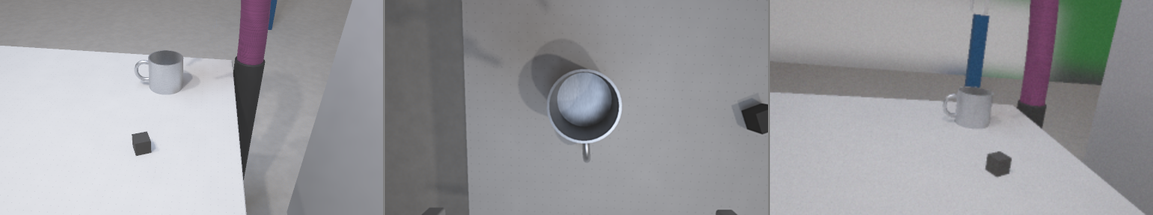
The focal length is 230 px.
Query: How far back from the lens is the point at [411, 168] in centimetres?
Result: 114.0 cm
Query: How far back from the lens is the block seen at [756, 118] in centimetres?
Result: 32.0 cm
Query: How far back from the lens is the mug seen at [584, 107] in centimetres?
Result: 35.3 cm
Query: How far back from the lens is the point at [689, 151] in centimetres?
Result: 36.0 cm
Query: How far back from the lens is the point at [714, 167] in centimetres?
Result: 36.2 cm
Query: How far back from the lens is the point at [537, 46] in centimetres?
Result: 34.7 cm
